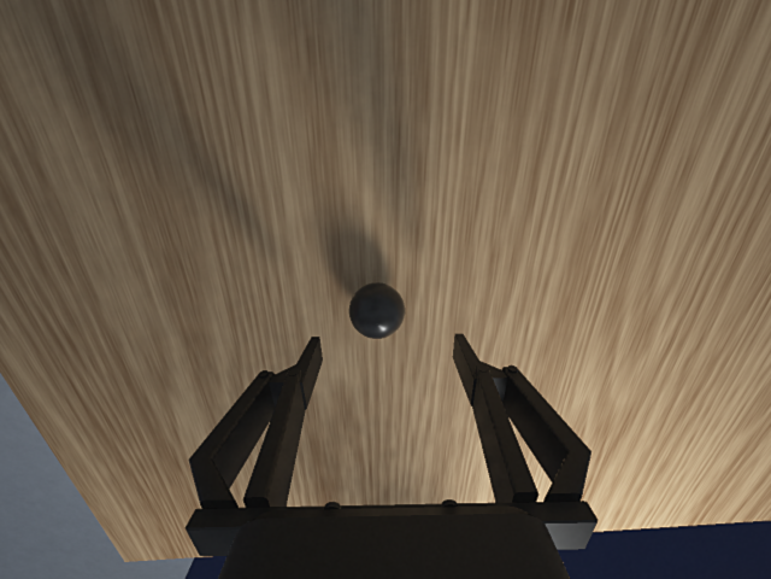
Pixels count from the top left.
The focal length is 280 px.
Operator: Does the ray from the fingers go within 1 centimetre of the ball at (376,310)?
Robot: no
Operator: How far is it, along the gripper's heading, from the fingertips to point (564,94)? No need to be exact. Say it as you would aloud.
Robot: five centimetres
Operator: how far to point (124,477) from gripper tips in each direction
No need to be exact. Say it as you would aloud.
Robot: twenty-six centimetres to the left, seventeen centimetres down, three centimetres forward
